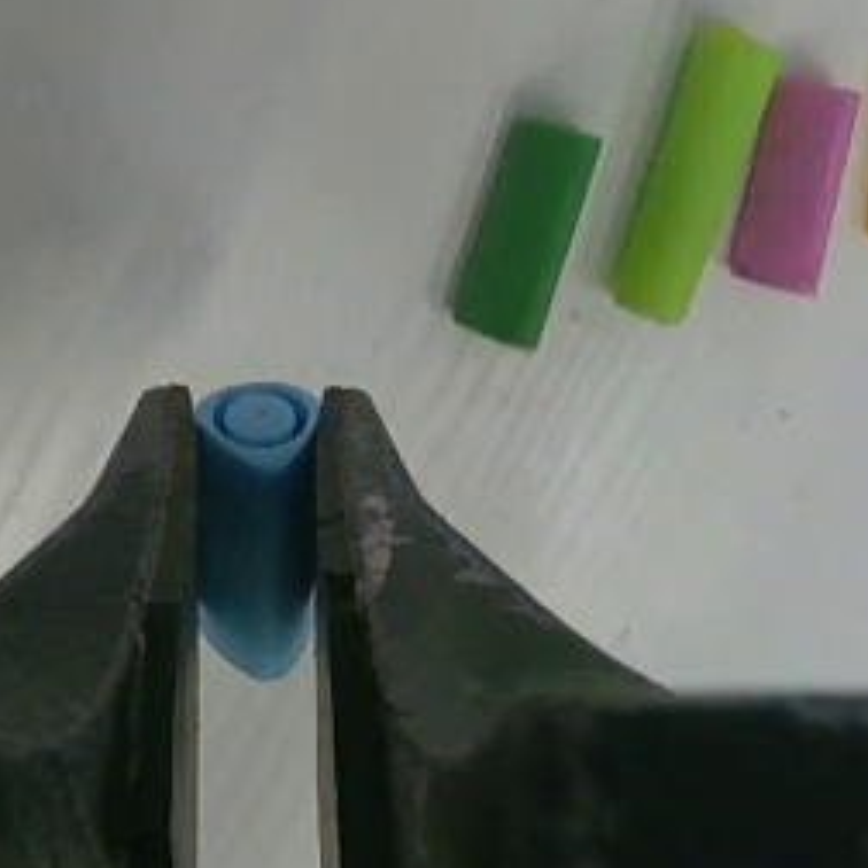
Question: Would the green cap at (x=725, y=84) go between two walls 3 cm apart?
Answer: Yes.

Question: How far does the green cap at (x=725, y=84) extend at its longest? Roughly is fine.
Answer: About 4 cm.

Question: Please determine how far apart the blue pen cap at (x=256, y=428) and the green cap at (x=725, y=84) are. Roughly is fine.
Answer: About 9 cm.

